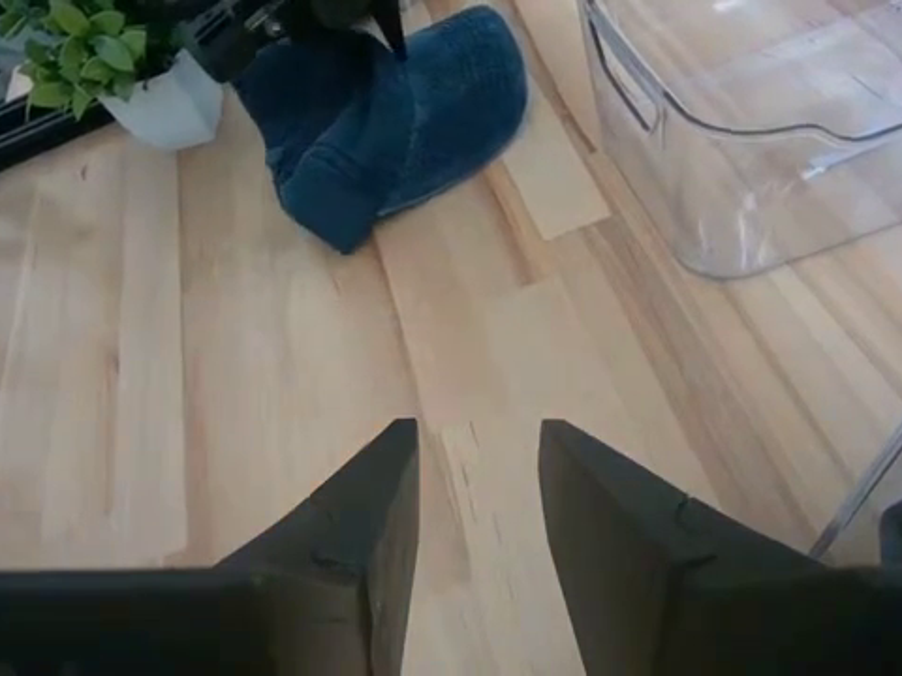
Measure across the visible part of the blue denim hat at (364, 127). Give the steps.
Physical size ≈ 17.6 cm
Opposite edges: (270, 165), (523, 65)
Apparent size = √((523 - 270)² + (165 - 65)²) = 272 px
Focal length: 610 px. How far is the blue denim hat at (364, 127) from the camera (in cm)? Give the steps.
Depth = focal length × physical size / apparent size = 610 × 17.6 / 272 = 39.5 cm
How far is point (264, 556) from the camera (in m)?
0.059
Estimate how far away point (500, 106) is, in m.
0.384
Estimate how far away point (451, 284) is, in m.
0.350
